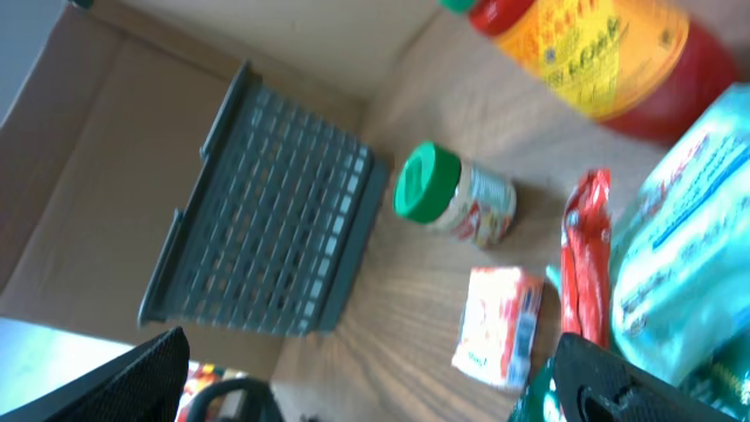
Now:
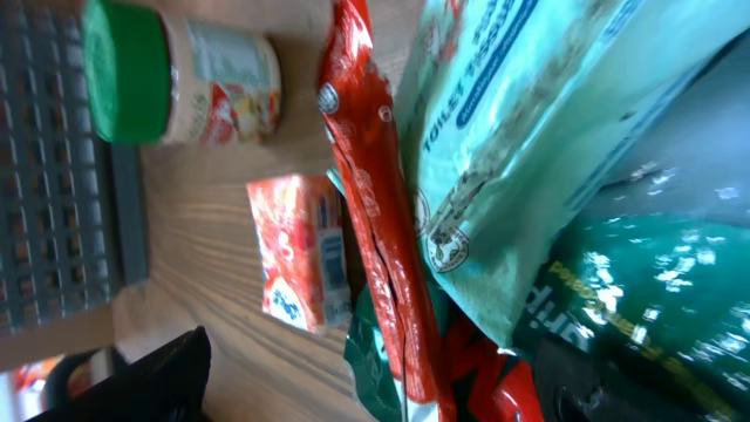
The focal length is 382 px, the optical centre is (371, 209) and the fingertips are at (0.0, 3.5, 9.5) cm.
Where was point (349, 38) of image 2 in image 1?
[594, 191]
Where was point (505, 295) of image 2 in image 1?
[669, 363]
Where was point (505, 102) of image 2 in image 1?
[685, 243]
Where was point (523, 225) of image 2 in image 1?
[688, 317]
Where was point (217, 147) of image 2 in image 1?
[454, 241]
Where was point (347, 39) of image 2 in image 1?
[592, 191]
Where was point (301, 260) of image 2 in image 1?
[502, 327]
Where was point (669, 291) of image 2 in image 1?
out of view
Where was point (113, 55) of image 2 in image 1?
[431, 173]
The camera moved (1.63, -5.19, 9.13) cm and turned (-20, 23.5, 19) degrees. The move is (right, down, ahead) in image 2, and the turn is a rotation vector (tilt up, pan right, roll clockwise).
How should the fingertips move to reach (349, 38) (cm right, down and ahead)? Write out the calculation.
Match in image 1: (594, 191)
Lens distortion: too large to triangulate
Depth by eye ≈ 9.4 cm
Right of the camera = (x - centre x) · depth / focal length = (349 - 371) · 9.4 / 382 = -0.5 cm
Down from the camera = (y - centre y) · depth / focal length = (38 - 209) · 9.4 / 382 = -4.2 cm
From the fingertips = (right, down, depth) - fingertips = (-0.5, -4.2, 9.4) - (0.0, 3.5, 9.5) = (-0.5, -7.7, -0.1) cm
Between the fingers? no
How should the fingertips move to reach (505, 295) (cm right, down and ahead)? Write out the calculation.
Match in image 1: (669, 363)
Lens distortion: small
Corrected for the turn = (669, 363) rotated by (20, -23.5, -19) degrees = (471, 149)
Disparity in y = 149 - 295 = -146 px
Pixels from centre = 149 - 209 = -60 px
Depth = (focal length · move down - pixels from centre · move ahead) / disparity = (382 · (-5.19) - (-60) · 9.13) / (-146) = (-1982.58 - (-547.8)) / (-146) = -1434.78 / (-146) = 9.8 cm
Right of the camera = (x - centre x) · depth / focal length = (505 - 371) · 9.8 / 382 = 3.4 cm
Down from the camera = (y - centre y) · depth / focal length = (295 - 209) · 9.8 / 382 = 2.2 cm
From the fingertips = (right, down, depth) - fingertips = (3.4, 2.2, 9.8) - (0.0, 3.5, 9.5) = (3.4, -1.3, 0.3) cm
Between the fingers? maybe
